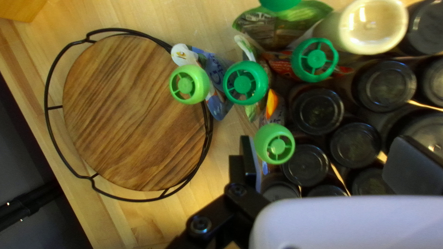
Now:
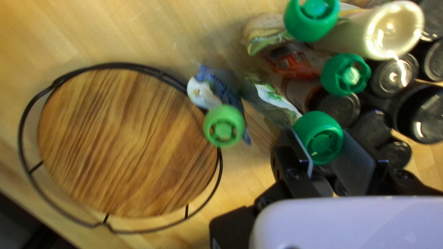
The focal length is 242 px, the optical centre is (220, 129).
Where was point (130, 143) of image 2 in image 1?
[133, 108]
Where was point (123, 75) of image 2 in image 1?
[143, 45]
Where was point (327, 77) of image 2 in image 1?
[294, 58]
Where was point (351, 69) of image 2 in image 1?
[318, 52]
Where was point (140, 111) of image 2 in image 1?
[149, 81]
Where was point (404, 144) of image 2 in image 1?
hidden
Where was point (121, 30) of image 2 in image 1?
[155, 10]
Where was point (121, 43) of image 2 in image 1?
[152, 21]
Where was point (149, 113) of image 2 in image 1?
[155, 85]
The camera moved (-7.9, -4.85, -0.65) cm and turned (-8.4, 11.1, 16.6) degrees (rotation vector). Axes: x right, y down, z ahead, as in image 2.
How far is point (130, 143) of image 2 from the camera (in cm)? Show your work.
Match in image 1: (133, 108)
Lens distortion: small
Corrected for the turn = (133, 108) rotated by (8.4, -11.1, -16.6) degrees = (66, 104)
Disparity in x = 66 - 130 = -64 px
Pixels from centre = 66 - 220 = -154 px
Depth = (focal length · move right - pixels from centre · move ahead) / disparity = (242 · (-7.9) - (-154) · (-0.65)) / (-64) = (-1911.8 - 100.1) / (-64) = -2011.9 / (-64) = 31.4 cm
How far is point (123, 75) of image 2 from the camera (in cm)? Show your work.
Match in image 1: (143, 45)
Lens distortion: small
Corrected for the turn = (143, 45) rotated by (8.4, -11.1, -16.6) degrees = (50, 30)
Disparity in x = 50 - 123 = -73 px
Pixels from centre = 50 - 220 = -170 px
Depth = (focal length · move right - pixels from centre · move ahead) / disparity = (242 · (-7.9) - (-170) · (-0.65)) / (-73) = (-1911.8 - 110.5) / (-73) = -2022.3 / (-73) = 27.7 cm
